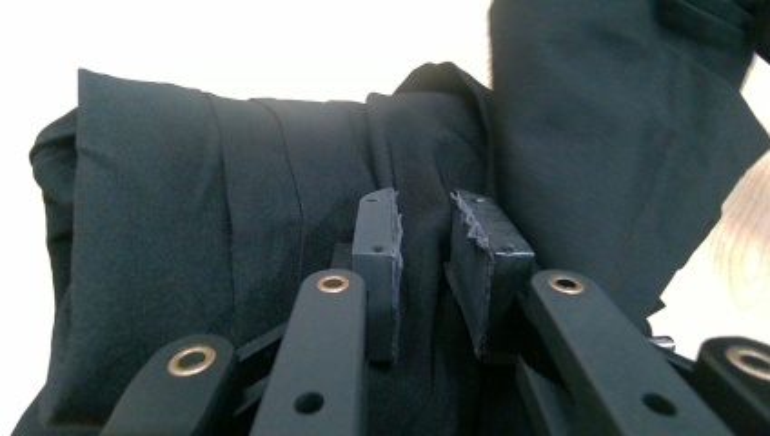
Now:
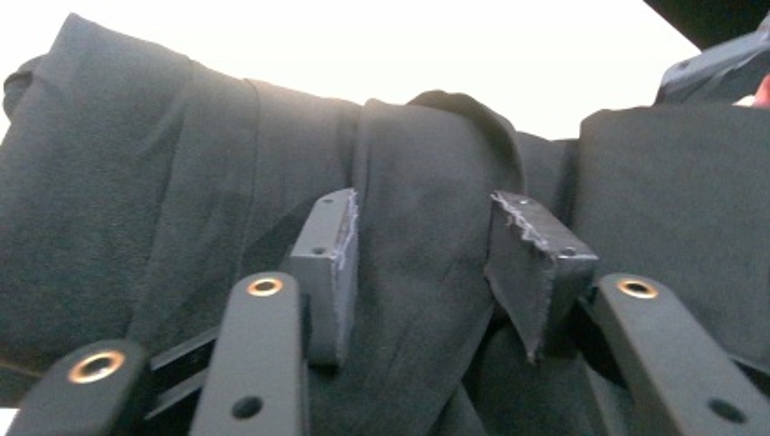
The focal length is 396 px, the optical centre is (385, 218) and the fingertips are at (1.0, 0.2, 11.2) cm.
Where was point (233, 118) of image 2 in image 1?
[263, 145]
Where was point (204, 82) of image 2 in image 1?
[226, 114]
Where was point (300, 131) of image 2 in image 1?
[322, 142]
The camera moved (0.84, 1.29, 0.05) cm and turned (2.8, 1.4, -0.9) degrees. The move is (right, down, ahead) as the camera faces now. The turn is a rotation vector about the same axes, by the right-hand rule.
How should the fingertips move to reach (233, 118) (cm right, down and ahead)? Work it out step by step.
In image 1: (263, 145)
Lens distortion: small
Corrected for the turn = (263, 145) rotated by (-2.8, -1.4, 0.9) degrees = (254, 162)
Shift in y = 162 − 118 = 44 px
Pixels from centre = 162 − 218 = -56 px
Depth = (focal length × move down − pixels from centre × move ahead) / shift = (396 × 1.29 − (-56) × 0.05) / 44 = (510.84 − (-2.8)) / 44 = 513.64 / 44 = 11.7 cm
Right of the camera = (x − centre x) × depth / focal length = (233 − 385) × 11.7 / 396 = -4.5 cm
Down from the camera = (y − centre y) × depth / focal length = (118 − 218) × 11.7 / 396 = -3.0 cm
From the fingertips = (right, down, depth) − fingertips = (-4.5, -3.0, 11.7) − (1.0, 0.2, 11.2) = (-5.5, -3.2, 0.5) cm
Between the fingers? no
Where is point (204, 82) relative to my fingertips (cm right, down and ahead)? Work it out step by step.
In image 1: (226, 114)
Lens distortion: small
Corrected for the turn = (226, 114) rotated by (-2.8, -1.4, 0.9) degrees = (218, 131)
Shift in y = 131 − 82 = 49 px
Pixels from centre = 131 − 218 = -87 px
Depth = (focal length × move down − pixels from centre × move ahead) / shift = (396 × 1.29 − (-87) × 0.05) / 49 = (510.84 − (-4.35)) / 49 = 515.19 / 49 = 10.5 cm
Right of the camera = (x − centre x) × depth / focal length = (204 − 385) × 10.5 / 396 = -4.8 cm
Down from the camera = (y − centre y) × depth / focal length = (82 − 218) × 10.5 / 396 = -3.6 cm
From the fingertips = (right, down, depth) − fingertips = (-4.8, -3.6, 10.5) − (1.0, 0.2, 11.2) = (-5.8, -3.8, -0.7) cm
Between the fingers? no
